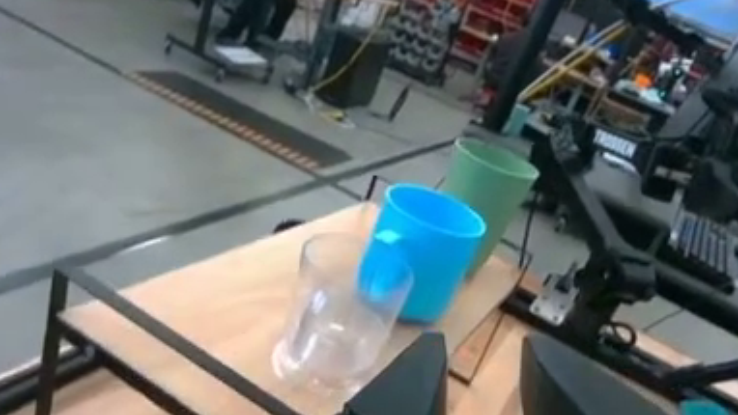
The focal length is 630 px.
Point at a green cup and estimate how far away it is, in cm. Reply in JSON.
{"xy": [489, 178], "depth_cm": 57.1}
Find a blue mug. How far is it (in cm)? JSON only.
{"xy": [408, 228], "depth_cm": 47.7}
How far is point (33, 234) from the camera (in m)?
2.05
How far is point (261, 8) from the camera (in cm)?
443.5
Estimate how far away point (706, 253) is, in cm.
122.9
